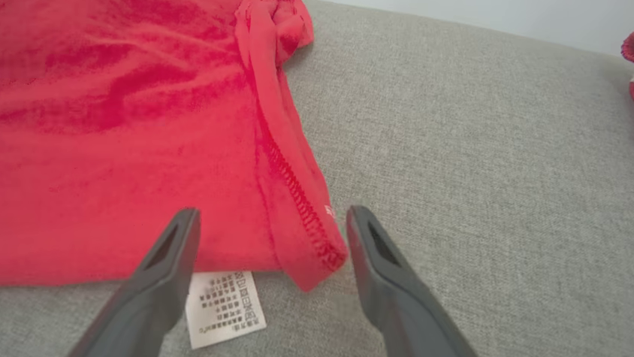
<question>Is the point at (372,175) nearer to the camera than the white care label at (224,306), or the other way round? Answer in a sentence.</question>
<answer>Depth-wise, of the white care label at (224,306) and the point at (372,175), the nearer is the white care label at (224,306).</answer>
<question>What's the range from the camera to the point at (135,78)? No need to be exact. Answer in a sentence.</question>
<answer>The camera is separated from the point at (135,78) by 192 mm.</answer>
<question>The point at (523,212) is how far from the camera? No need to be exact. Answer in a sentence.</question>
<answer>The distance from the camera to the point at (523,212) is 171 mm.</answer>
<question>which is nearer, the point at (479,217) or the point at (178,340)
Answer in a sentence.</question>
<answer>For the point at (479,217) versus the point at (178,340), closer to the camera is the point at (178,340).</answer>
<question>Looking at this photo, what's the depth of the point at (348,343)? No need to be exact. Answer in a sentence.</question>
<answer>The point at (348,343) lies at roughly 123 mm from the camera.</answer>
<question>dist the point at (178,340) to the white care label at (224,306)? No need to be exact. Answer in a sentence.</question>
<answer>A string stretched from the point at (178,340) to the white care label at (224,306) would measure 19 mm.</answer>
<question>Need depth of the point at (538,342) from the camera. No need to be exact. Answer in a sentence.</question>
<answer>From the lens, the point at (538,342) is about 130 mm away.</answer>
